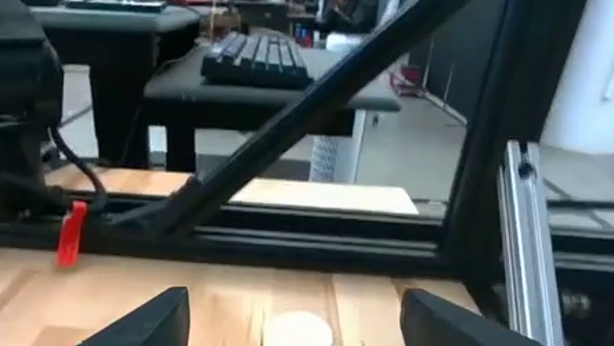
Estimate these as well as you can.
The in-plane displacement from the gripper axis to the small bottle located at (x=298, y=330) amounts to 0.2 in to the right and 1.8 in down.
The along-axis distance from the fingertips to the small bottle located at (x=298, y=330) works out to 2.3 in.
